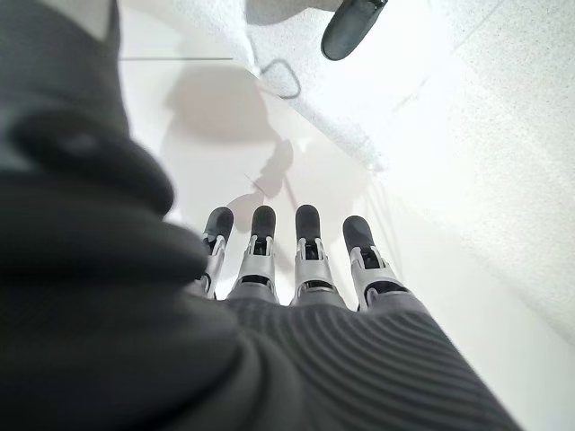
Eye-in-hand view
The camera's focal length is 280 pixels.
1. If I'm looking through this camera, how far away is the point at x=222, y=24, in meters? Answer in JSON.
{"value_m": 0.494}
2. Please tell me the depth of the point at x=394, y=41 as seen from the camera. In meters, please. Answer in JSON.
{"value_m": 0.479}
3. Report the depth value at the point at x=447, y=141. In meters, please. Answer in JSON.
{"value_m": 0.538}
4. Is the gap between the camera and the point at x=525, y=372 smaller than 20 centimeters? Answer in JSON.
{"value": false}
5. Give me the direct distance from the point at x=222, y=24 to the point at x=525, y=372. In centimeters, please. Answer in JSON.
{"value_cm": 80.7}
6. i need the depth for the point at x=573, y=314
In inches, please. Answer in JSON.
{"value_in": 26.1}
